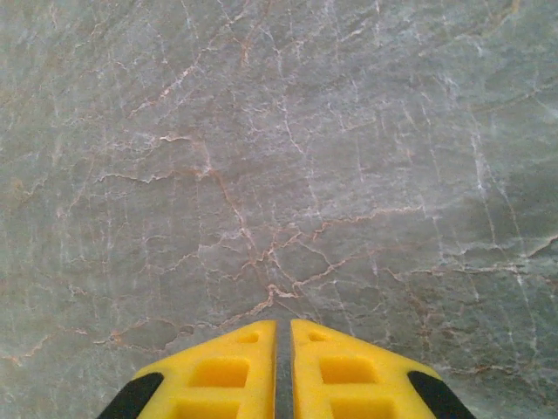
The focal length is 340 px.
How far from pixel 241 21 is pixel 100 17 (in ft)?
0.412

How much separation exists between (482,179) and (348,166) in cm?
4.4

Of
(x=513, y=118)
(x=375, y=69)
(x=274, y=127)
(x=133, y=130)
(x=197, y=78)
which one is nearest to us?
(x=513, y=118)

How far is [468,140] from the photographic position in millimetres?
104

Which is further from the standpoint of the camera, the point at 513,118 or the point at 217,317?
the point at 217,317

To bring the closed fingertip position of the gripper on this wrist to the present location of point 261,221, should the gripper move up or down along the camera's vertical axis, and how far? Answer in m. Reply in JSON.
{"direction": "up", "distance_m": 0.029}

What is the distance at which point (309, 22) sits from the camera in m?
0.135

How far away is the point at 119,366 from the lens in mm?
205

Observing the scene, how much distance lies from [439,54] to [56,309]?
287 mm

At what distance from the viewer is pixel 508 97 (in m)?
0.099

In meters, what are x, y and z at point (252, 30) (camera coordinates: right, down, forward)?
(-0.013, -0.079, 0.151)

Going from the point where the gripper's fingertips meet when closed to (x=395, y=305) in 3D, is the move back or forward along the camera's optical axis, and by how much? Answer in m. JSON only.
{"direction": "forward", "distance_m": 0.023}

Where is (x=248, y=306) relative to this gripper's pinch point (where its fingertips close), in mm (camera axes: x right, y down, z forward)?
(-15, 9, 57)

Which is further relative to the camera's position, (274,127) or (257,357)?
(274,127)

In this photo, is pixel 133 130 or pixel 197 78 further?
pixel 133 130

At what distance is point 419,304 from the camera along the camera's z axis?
11.2cm

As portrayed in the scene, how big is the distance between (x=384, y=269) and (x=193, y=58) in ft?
0.447

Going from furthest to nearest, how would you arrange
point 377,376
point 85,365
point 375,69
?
point 85,365 > point 375,69 > point 377,376

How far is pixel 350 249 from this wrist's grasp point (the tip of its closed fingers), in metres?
0.045

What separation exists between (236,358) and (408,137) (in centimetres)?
8.7

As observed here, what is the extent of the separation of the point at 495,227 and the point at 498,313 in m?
0.025

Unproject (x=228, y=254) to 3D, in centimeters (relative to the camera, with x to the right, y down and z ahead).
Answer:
(-2.5, 2.2, 15.7)

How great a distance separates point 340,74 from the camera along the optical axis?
0.128 m

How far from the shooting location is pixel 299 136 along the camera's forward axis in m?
0.138

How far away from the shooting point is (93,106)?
0.734 ft

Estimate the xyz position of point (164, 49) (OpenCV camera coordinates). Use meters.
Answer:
(-0.064, -0.086, 0.184)

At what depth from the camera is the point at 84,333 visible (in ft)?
0.745
